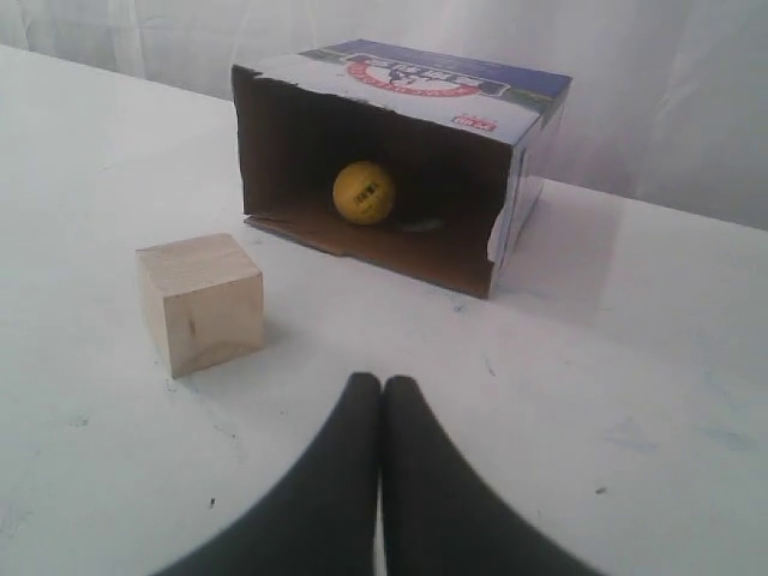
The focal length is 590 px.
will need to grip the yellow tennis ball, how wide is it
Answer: 2.2 in
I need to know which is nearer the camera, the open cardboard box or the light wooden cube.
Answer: the light wooden cube
